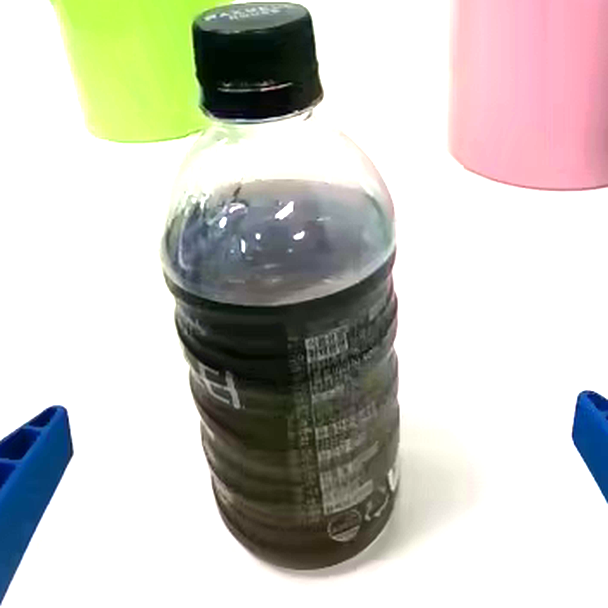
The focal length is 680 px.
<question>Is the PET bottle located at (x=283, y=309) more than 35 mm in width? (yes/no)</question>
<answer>Yes</answer>
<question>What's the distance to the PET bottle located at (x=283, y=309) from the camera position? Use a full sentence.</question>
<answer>The distance from the camera to the PET bottle located at (x=283, y=309) comes out to 173 mm.</answer>
